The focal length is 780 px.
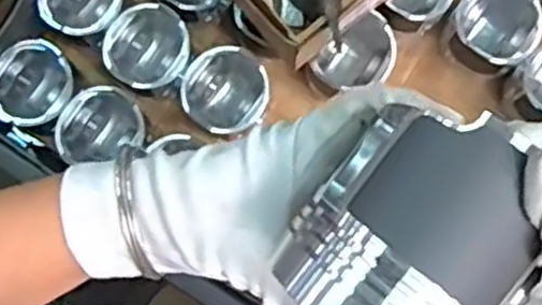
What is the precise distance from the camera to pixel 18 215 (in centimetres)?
34.2

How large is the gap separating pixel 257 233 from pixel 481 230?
0.10 meters

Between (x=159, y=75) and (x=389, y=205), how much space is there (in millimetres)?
509

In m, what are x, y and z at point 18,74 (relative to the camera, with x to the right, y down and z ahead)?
(-0.249, -0.077, 0.760)

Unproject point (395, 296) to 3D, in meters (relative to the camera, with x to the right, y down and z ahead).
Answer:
(0.043, 0.049, 0.272)

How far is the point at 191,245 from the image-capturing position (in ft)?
1.06

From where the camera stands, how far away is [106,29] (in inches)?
29.81

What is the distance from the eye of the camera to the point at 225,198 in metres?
0.32

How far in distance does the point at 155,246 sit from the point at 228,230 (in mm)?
38

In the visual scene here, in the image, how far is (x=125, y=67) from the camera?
2.587ft

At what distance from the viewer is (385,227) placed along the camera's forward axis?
269 mm

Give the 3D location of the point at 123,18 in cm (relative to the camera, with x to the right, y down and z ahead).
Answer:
(-14.5, -13.2, 75.5)

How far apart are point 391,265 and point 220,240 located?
0.08 meters

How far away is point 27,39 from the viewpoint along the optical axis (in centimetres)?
75.9

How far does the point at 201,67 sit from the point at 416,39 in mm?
237

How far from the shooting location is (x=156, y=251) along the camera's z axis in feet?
1.12

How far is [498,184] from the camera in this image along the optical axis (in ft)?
0.83
